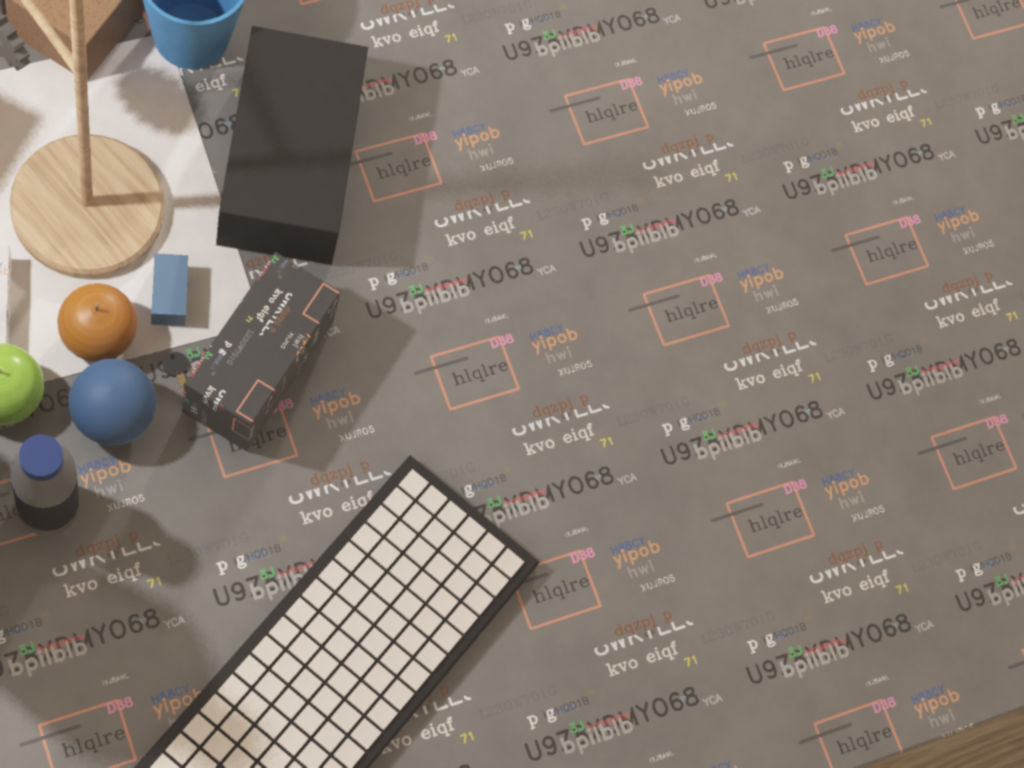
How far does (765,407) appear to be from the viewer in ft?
5.769

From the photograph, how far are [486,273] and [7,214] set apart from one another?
14.94 inches

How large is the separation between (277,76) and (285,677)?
46.7cm

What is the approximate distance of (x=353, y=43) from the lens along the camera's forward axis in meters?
1.804

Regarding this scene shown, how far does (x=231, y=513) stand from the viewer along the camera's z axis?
1.660 metres

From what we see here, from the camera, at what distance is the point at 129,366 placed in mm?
1628

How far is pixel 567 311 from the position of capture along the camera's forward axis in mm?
1758

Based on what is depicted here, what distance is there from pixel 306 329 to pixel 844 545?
1.508ft

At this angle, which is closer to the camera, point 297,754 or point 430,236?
point 297,754

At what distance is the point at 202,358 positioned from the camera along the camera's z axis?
162.3 cm

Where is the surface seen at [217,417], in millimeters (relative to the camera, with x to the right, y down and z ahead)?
(-221, 25, 1642)

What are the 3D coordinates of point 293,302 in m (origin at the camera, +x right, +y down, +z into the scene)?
(-0.165, -0.062, 1.649)

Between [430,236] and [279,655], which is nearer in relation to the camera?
[279,655]

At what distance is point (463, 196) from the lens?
1776mm

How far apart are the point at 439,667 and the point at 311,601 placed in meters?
0.108

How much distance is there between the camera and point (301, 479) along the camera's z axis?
1677 millimetres

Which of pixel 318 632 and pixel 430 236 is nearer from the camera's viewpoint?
pixel 318 632
